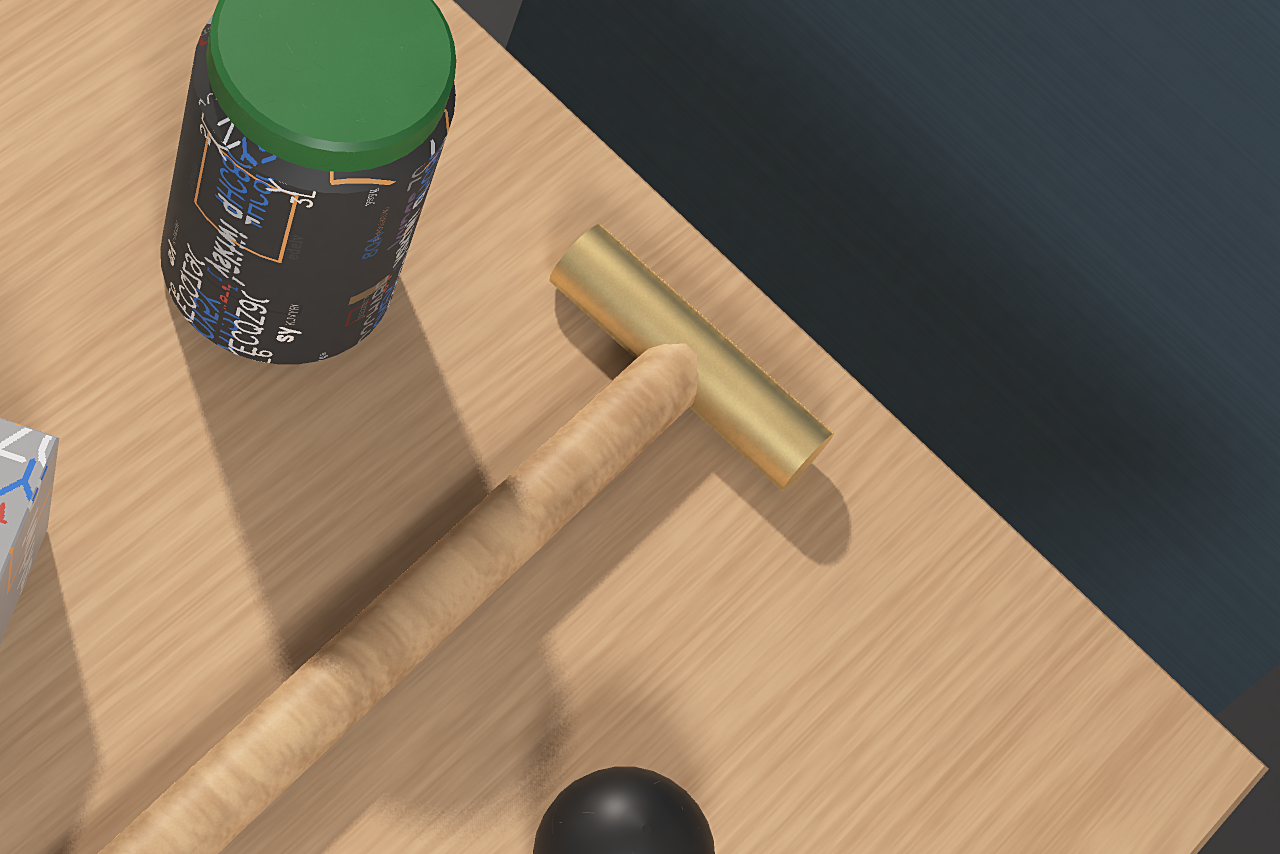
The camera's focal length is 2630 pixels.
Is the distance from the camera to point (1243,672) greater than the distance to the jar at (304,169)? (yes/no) Yes
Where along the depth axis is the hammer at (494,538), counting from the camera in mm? 851 millimeters
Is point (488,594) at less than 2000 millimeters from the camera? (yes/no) Yes
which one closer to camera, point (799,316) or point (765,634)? Point (765,634)
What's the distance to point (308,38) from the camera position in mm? 788 millimeters
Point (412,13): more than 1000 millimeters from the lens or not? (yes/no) No
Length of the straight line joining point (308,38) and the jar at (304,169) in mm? 40 millimeters
